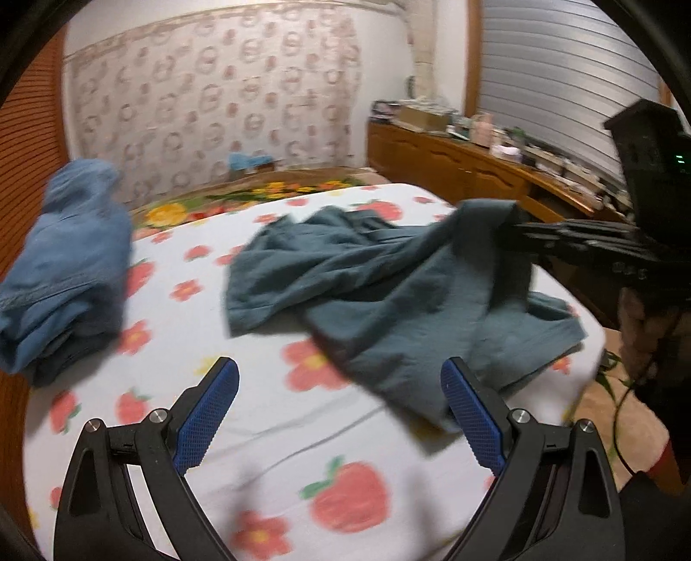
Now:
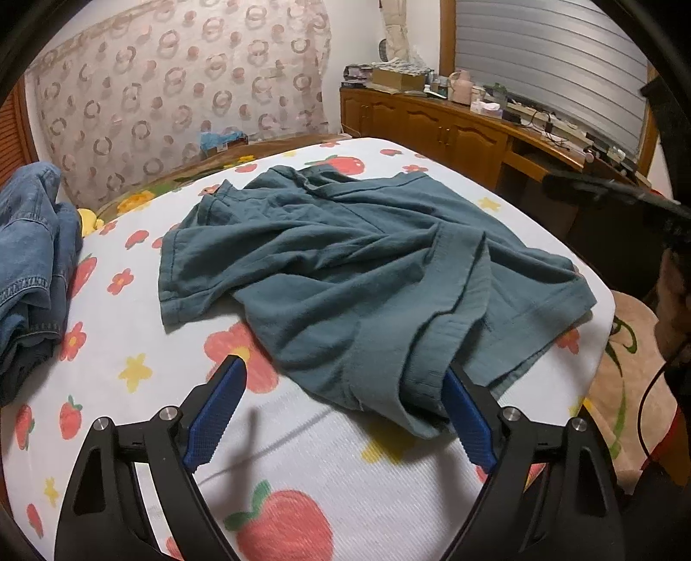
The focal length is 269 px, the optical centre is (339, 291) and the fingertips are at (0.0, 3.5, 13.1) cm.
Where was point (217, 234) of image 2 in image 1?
[283, 261]
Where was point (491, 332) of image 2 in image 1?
[502, 356]
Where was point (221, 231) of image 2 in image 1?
[286, 259]
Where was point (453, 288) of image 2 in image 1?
[471, 318]
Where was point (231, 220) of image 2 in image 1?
[294, 250]
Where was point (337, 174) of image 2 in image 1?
[381, 220]
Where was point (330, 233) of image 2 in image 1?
[378, 269]
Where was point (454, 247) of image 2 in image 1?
[473, 286]
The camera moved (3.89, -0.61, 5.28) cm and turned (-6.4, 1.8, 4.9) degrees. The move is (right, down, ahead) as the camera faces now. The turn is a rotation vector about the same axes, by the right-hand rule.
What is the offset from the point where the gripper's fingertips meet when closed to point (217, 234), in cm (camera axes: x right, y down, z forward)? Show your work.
In image 1: (283, 261)
Lens distortion: too large to triangulate
Estimated depth ~ 17.3 cm
Right of the camera ~ -8.6 cm
Down from the camera ~ -4.0 cm
From the fingertips = (right, down, depth) - fingertips = (-8.6, -4.0, 17.3) - (0.0, 3.5, 13.1) = (-8.6, -7.5, 4.2) cm
Between the fingers? no
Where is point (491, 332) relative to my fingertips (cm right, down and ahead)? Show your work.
In image 1: (502, 356)
Lens distortion: too large to triangulate
Estimated depth ~ 15.2 cm
Right of the camera ~ 9.8 cm
Down from the camera ~ 2.7 cm
From the fingertips = (right, down, depth) - fingertips = (9.8, 2.7, 15.2) - (0.0, 3.5, 13.1) = (9.8, -0.8, 2.1) cm
Between the fingers? no
